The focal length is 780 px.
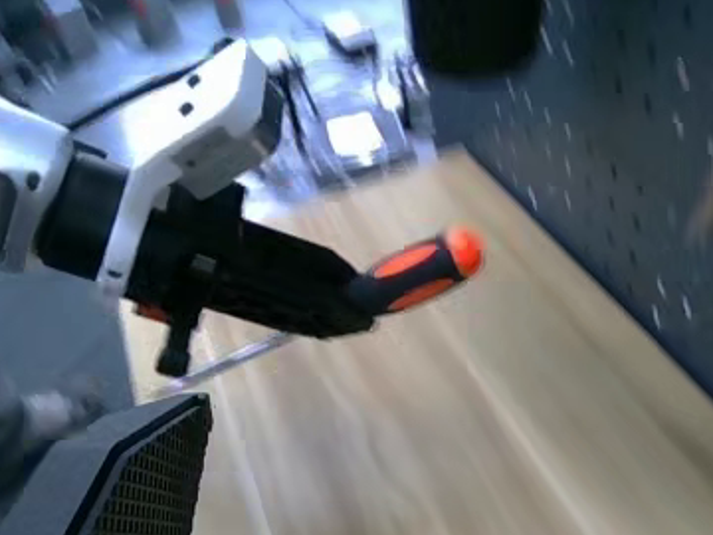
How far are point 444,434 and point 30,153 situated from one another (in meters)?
0.235

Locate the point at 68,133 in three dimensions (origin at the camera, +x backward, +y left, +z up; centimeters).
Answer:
(-31.7, 11.2, 5.2)

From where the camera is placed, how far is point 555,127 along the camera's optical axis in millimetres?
471

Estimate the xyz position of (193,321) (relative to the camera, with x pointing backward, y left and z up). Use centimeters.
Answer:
(-33.3, 6.8, -2.3)

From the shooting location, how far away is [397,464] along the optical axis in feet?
1.294

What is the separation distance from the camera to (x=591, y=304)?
1.509ft

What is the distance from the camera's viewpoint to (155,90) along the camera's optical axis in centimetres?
34.3

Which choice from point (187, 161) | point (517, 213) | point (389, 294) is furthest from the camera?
point (517, 213)

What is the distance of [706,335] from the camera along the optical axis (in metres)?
0.377

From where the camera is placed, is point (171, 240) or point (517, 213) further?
point (517, 213)

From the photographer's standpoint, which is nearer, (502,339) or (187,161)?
(187,161)

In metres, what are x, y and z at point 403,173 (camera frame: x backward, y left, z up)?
(-0.634, -0.038, 0.074)

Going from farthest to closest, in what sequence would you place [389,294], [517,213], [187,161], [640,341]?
[517,213]
[640,341]
[389,294]
[187,161]

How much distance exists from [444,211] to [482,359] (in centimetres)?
16.0

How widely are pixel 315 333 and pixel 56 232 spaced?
0.387 feet

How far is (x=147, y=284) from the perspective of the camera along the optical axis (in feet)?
1.035

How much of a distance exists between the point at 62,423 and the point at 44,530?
1.288 meters

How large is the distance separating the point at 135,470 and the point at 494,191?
52.3 centimetres

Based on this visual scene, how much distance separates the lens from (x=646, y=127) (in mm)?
368

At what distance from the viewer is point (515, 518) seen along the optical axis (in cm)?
35.5

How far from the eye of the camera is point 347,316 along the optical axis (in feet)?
1.166

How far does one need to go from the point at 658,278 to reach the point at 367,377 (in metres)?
0.168

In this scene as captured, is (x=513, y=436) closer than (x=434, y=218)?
Yes
